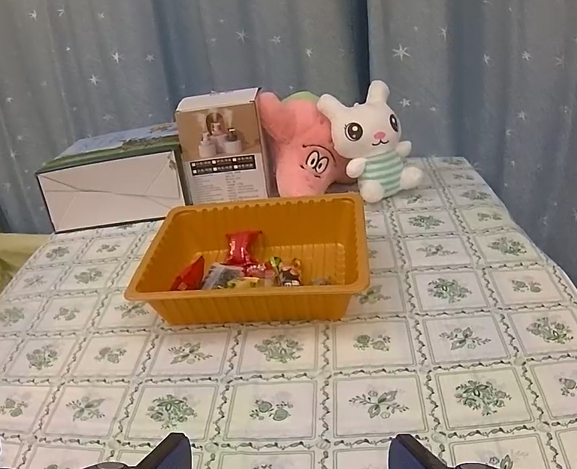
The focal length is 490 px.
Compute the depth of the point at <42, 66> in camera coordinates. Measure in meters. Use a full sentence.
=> The estimated depth of the point at <42, 66> from the camera is 1.163 metres.
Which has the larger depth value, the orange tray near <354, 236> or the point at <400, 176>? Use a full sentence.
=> Looking at the orange tray near <354, 236> and the point at <400, 176>, the one further back is the point at <400, 176>.
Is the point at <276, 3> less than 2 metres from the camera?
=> Yes.
